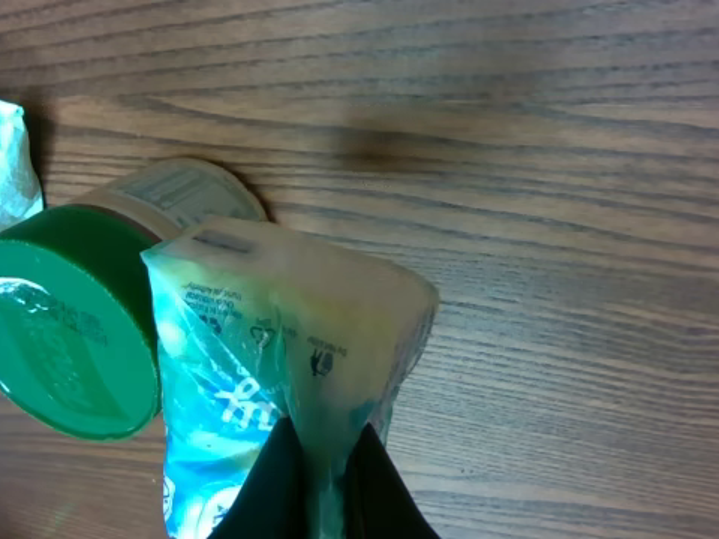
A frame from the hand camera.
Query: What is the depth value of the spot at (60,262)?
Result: The camera is 10.7 cm from the spot at (60,262).
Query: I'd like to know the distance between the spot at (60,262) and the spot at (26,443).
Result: It comes to 27.2 cm.
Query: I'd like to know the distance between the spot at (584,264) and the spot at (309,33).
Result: 12.1 cm or so.
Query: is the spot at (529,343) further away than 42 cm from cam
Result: No
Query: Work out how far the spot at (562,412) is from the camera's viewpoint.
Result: Close to 20.0 cm.
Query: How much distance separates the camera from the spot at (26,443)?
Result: Estimated at 30.4 cm.
